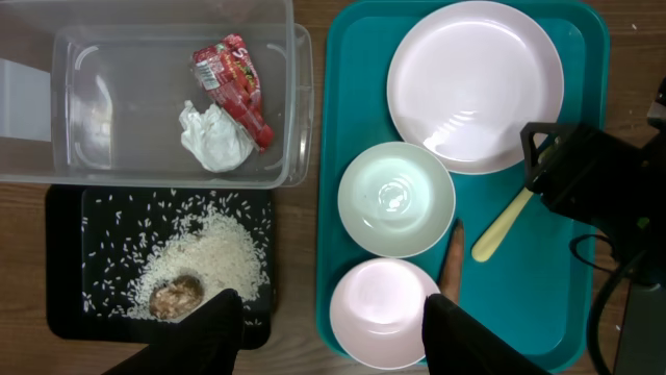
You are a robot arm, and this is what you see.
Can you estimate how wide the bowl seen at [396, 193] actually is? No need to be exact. 119mm
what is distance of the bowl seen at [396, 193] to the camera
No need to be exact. 383mm
